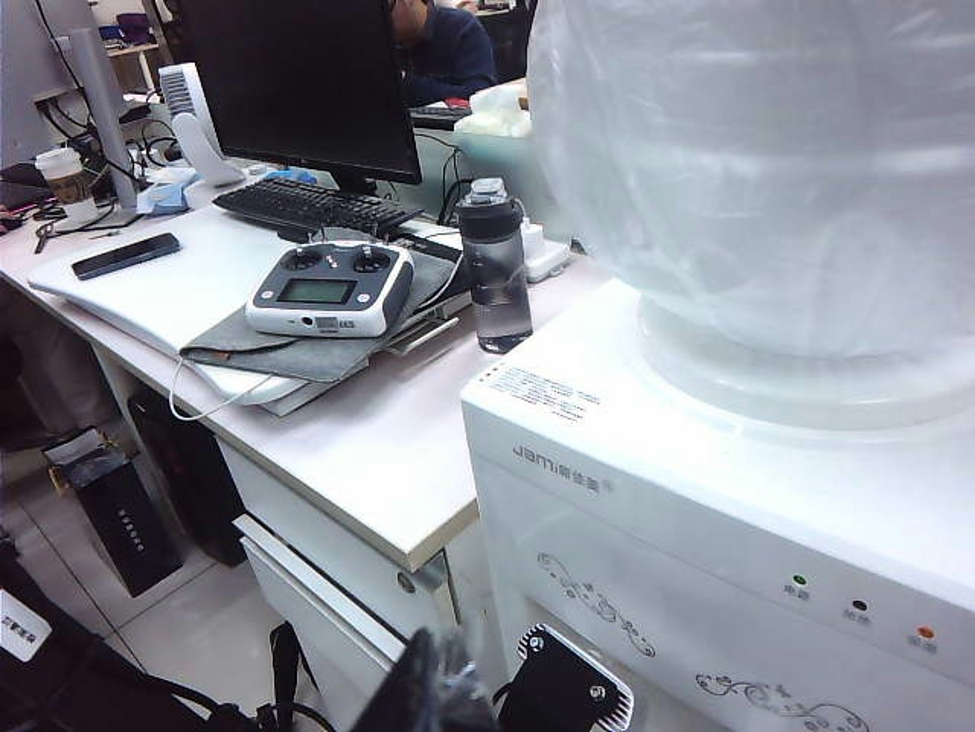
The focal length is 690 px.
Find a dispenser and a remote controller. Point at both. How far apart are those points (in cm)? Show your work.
Dispenser: at (686, 459), depth ≈ 33.1 cm
Remote controller: at (329, 288), depth ≈ 79.8 cm
Gap across the image ≈ 31.2 cm
Depth gap = 79.8 - 33.1 = 46.7 cm
Distance = √(gap across the image² + depth gap²) = √(31.2² + 46.7²) = 56.2 cm
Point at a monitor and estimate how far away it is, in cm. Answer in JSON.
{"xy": [297, 75], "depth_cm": 107.5}
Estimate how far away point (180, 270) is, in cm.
108.7
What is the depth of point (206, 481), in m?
1.498
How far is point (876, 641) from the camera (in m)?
0.282
